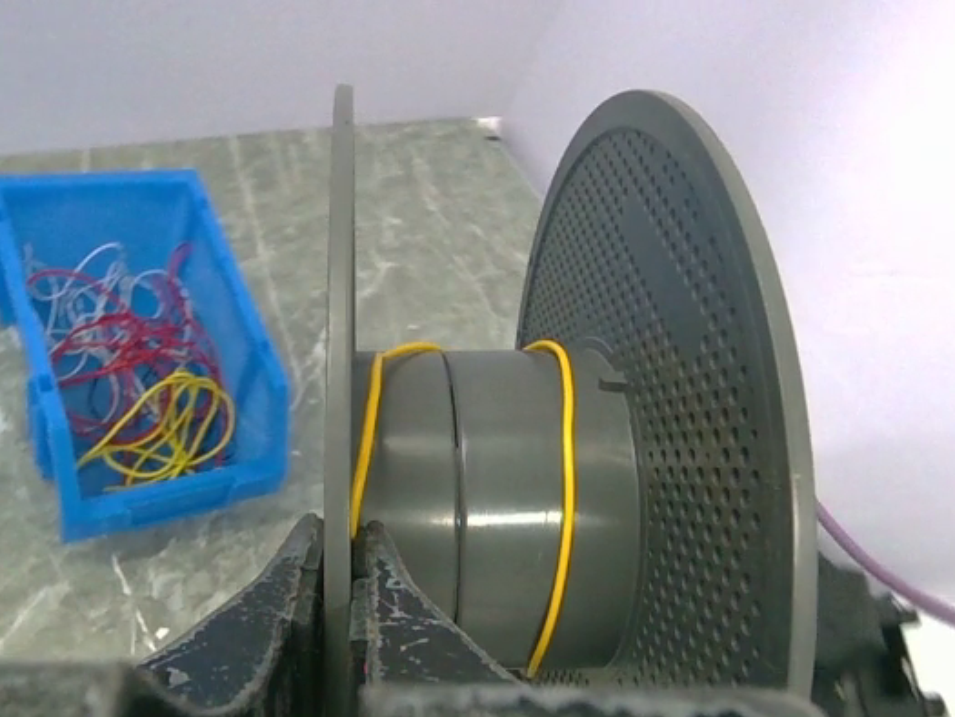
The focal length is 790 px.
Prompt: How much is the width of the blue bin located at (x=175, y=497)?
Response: About 0.155 meters.

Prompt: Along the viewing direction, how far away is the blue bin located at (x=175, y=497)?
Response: About 0.518 meters.

